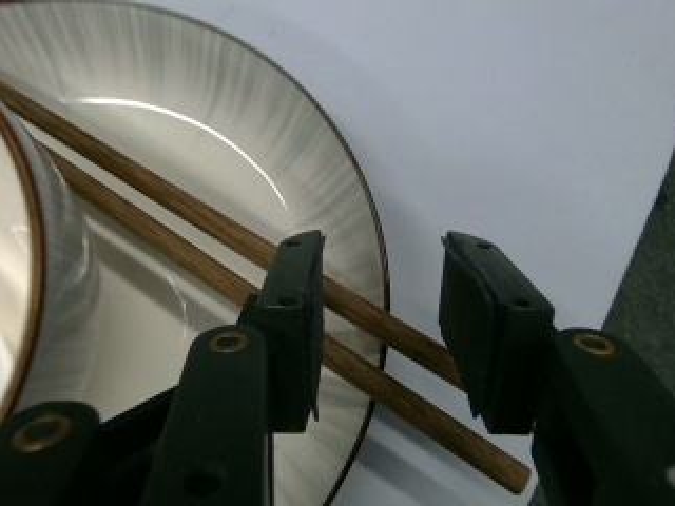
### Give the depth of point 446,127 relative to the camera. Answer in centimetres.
Somewhere near 17.2 cm.

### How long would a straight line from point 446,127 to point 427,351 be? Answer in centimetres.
That's roughly 10.1 cm.

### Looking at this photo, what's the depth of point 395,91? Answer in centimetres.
17.4 cm.

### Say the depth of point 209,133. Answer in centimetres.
Point 209,133 sits about 14.9 cm away.

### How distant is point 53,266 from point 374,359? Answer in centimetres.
Somewhere around 7.1 cm.

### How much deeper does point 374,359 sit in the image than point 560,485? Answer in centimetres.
By about 4.9 cm.

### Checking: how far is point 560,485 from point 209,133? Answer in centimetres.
About 13.3 cm, straight-line.

